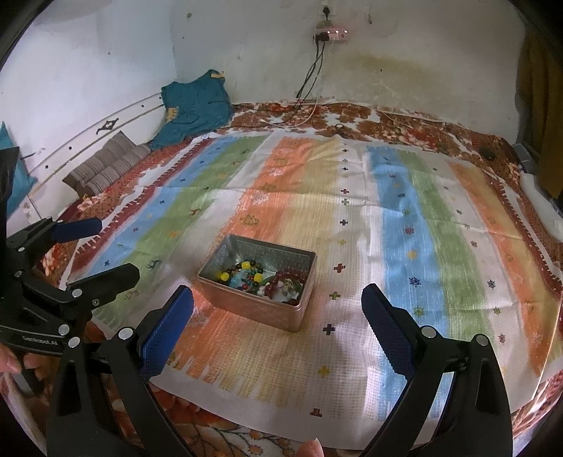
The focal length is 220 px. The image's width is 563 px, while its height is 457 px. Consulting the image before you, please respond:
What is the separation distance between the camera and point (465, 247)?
0.335 meters

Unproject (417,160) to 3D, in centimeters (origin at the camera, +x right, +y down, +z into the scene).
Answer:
(47.2, -24.1, 61.4)

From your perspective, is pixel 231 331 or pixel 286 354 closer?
pixel 286 354

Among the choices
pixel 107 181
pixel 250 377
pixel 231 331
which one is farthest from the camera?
pixel 107 181

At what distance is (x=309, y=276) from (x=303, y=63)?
1070mm

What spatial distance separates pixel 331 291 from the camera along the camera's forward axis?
299 millimetres

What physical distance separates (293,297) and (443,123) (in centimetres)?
112.3

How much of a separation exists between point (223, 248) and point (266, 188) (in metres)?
0.249

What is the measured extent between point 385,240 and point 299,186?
0.240 metres

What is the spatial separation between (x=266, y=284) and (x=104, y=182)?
0.759m

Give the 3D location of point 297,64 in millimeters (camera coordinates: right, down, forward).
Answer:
(81, -836, 856)

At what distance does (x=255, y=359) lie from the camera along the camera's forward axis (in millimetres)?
231

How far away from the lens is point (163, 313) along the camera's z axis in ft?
0.265

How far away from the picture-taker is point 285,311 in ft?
0.760

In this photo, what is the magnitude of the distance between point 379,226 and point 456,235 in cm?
19.8

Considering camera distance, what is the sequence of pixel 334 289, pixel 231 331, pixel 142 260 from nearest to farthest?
pixel 231 331
pixel 334 289
pixel 142 260

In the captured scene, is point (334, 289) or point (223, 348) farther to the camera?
point (334, 289)

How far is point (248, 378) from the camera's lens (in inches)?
8.16

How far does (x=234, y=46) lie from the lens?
2.793 ft

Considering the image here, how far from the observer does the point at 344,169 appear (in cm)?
56.4

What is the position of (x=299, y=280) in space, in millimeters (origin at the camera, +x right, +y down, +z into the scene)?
(28, 75, 319)

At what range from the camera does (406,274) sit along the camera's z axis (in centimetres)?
31.6

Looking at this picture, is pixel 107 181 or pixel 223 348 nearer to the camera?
pixel 223 348
